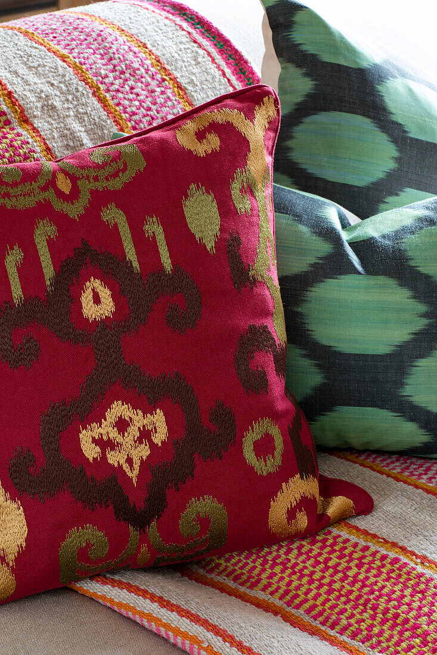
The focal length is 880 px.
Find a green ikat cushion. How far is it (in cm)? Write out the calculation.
Position in the image: (360, 321)
Endpoints: (337, 205), (384, 449)
Apparent span = sqrt((384 - 337)**2 + (449 - 205)**2) = 248 px
True span ~ 28.0 cm
Depth = focal length * true span / apparent span = 880 * 28.0 / 248 = 99.4 cm
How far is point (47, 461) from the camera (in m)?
0.821
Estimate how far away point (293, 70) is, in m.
1.131
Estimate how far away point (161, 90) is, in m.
1.187
